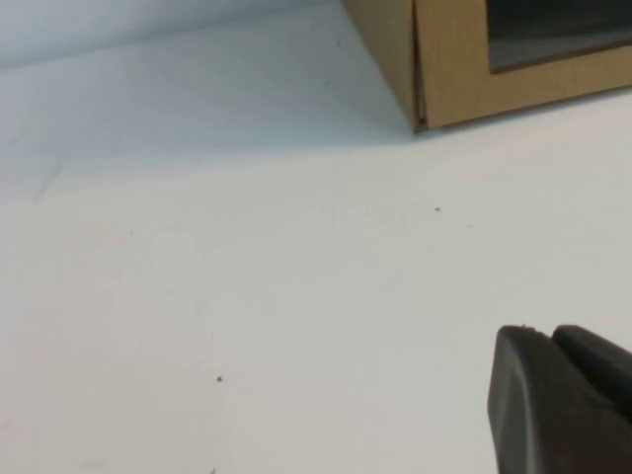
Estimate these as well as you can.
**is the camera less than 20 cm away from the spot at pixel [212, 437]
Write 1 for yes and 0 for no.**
0

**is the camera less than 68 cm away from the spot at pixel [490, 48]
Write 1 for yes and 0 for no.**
1

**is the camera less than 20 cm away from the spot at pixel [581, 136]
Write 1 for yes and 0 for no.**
0

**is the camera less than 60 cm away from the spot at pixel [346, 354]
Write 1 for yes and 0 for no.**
1

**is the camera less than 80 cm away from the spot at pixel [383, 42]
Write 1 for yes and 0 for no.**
1

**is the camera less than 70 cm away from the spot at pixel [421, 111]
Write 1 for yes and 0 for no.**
1

